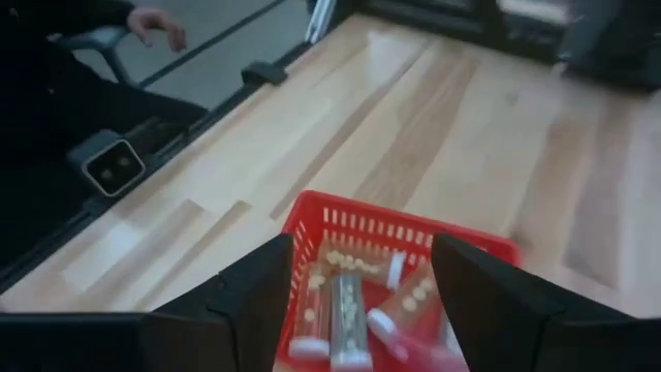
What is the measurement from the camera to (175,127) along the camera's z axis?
36.7cm

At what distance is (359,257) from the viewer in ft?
0.86

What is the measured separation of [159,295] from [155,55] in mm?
2279

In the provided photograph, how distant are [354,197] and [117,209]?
0.23m

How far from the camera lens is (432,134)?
0.37 meters

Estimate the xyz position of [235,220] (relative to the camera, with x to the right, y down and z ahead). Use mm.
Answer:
(-87, 29, 306)

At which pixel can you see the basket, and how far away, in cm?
(414, 233), 24.1 cm

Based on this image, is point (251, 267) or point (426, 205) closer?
point (251, 267)

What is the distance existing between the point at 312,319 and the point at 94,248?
206 mm

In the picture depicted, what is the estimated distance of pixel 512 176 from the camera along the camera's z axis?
329mm

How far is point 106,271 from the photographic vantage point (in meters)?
0.28

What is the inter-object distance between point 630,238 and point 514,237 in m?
0.10

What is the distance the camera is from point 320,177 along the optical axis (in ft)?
1.10

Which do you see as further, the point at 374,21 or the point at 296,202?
the point at 374,21

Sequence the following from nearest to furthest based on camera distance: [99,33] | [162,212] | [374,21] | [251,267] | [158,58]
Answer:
1. [251,267]
2. [162,212]
3. [374,21]
4. [99,33]
5. [158,58]

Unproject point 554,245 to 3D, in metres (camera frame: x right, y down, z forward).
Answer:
(0.188, 0.048, 0.281)

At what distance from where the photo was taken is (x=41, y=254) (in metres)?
0.29

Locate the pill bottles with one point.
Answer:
[346, 304]

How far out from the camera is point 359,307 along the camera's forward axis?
236mm
